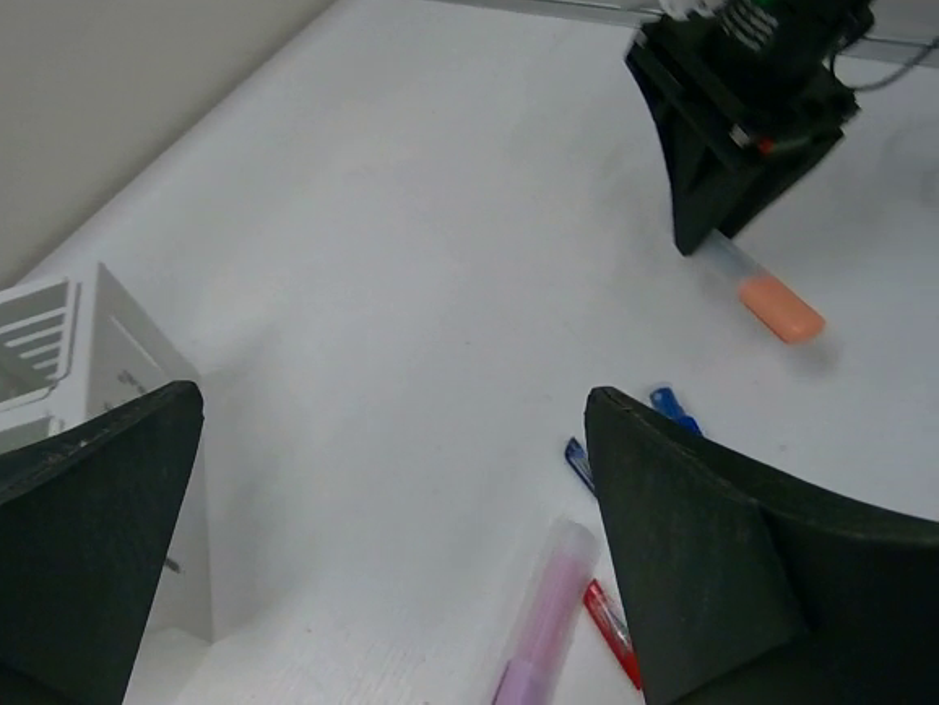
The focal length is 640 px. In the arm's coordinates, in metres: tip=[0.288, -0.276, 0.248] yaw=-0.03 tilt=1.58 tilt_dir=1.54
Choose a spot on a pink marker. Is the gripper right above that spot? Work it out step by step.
Pink marker: at (533, 671)
Spot straight below the gripper: (494, 639)
Gap right in the image ≈ 0.017 m
Gap up in the image ≈ -0.015 m
Image right, in the arm's axes = (cos(yaw), sin(yaw)) = (cos(-0.03), sin(-0.03)) = (1.000, -0.030)
Image up, in the arm's axes = (-sin(yaw), cos(yaw)) = (0.030, 1.000)
Move = gap right × image right + gap up × image up = 0.017 × (1.000, -0.030) + (-0.015) × (0.030, 1.000) = (0.017, -0.016) m
Target = tip + move = (0.288, -0.276) + (0.017, -0.016) = (0.305, -0.292) m
Length of the move = √(0.017² + (-0.016)²) = 0.023 m
Lined up (within 0.02 m)? 0.023 ≥ 0.02, so no
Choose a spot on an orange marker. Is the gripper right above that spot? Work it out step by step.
Orange marker: at (764, 294)
Spot straight below the gripper: (494, 639)
Gap right in the image ≈ 0.165 m
Gap up in the image ≈ 0.152 m
Image right, in the arm's axes = (cos(yaw), sin(yaw)) = (cos(-0.03), sin(-0.03)) = (1.000, -0.030)
Image up, in the arm's axes = (-sin(yaw), cos(yaw)) = (0.030, 1.000)
Move = gap right × image right + gap up × image up = 0.165 × (1.000, -0.030) + 0.152 × (0.030, 1.000) = (0.170, 0.147) m
Target = tip + move = (0.288, -0.276) + (0.170, 0.147) = (0.458, -0.129) m
Length of the move = √(0.170² + 0.147²) = 0.225 m
Lined up (within 0.02 m)? 0.225 ≥ 0.02, so no
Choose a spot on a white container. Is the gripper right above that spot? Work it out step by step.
White container: at (20, 364)
Spot straight below the gripper: (494, 639)
Gap right in the image ≈ -0.276 m
Gap up in the image ≈ 0.147 m
Image right, in the arm's axes = (cos(yaw), sin(yaw)) = (cos(-0.03), sin(-0.03)) = (1.000, -0.030)
Image up, in the arm's axes = (-sin(yaw), cos(yaw)) = (0.030, 1.000)
Move = gap right × image right + gap up × image up = -0.276 × (1.000, -0.030) + 0.147 × (0.030, 1.000) = (-0.272, 0.155) m
Target = tip + move = (0.288, -0.276) + (-0.272, 0.155) = (0.016, -0.121) m
Length of the move = √((-0.272)² + 0.155²) = 0.313 m
Lined up (within 0.02 m)? 0.313 ≥ 0.02, so no
